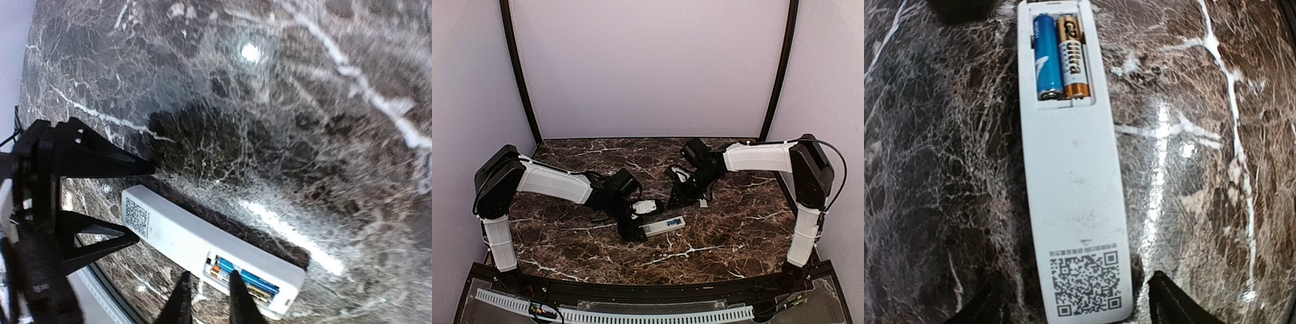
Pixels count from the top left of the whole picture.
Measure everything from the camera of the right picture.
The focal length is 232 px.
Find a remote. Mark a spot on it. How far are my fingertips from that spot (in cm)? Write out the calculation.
Where the fingertips would meet: pixel (1079, 285), depth ≈ 9.2 cm
Remote: pixel (1069, 169), depth ≈ 8.3 cm
Forward = object depth - fingertip depth = 8.3 - 9.2 = -0.9 cm
Right of the fingertips ≈ -0.4 cm
Down from the fingertips ≈ -5.2 cm
Distance = sqrt(forward^2 + right^2 + down^2) = sqrt((-0.9)^2 + (-0.4)^2 + (-5.2)^2) = 5.3 cm
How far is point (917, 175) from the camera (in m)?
0.10
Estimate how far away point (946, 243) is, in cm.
9.6
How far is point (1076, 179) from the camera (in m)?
0.08
